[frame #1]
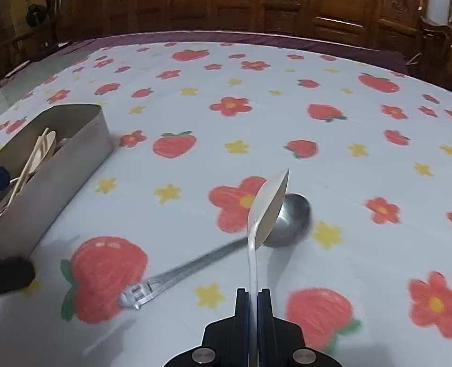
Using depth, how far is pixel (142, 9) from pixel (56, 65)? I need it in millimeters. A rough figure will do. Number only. 818
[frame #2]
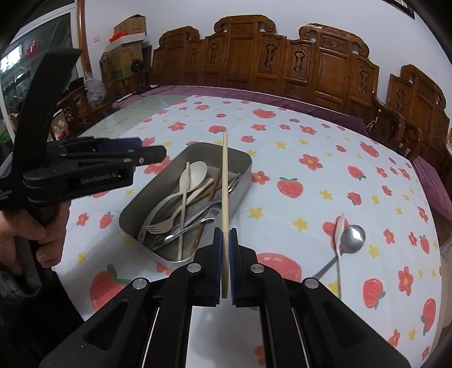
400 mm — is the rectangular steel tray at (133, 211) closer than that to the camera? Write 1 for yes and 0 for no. 1
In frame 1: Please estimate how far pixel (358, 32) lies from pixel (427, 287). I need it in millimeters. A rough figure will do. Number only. 1147
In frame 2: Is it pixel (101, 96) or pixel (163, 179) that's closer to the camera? pixel (163, 179)
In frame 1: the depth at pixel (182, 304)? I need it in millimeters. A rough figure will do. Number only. 187
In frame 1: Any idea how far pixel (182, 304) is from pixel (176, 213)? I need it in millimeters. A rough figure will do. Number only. 87
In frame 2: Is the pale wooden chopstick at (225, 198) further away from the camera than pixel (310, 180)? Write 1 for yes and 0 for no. 0
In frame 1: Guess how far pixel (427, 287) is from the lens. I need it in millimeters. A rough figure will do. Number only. 175
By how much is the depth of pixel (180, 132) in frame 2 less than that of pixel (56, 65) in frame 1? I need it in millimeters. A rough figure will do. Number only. 288
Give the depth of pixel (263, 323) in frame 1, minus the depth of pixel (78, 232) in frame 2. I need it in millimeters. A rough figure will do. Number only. -145
